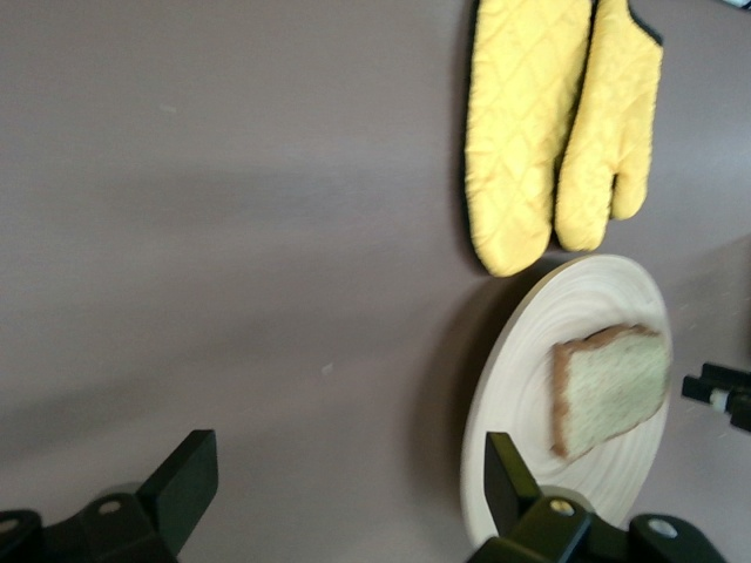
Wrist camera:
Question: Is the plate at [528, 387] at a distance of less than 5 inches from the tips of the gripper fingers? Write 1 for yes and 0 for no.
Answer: 0

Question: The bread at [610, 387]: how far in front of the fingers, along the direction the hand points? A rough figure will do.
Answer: Close to 0.26 meters.

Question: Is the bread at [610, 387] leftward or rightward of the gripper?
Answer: I'd say right.

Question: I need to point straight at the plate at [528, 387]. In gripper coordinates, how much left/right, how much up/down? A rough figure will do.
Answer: To line the gripper up with the plate at [528, 387] in its own frame, it should move 0.14 meters right and 0.05 meters down.

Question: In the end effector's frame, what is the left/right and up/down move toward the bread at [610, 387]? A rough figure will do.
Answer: It's 0.23 meters right and 0.06 meters down in the gripper's frame.

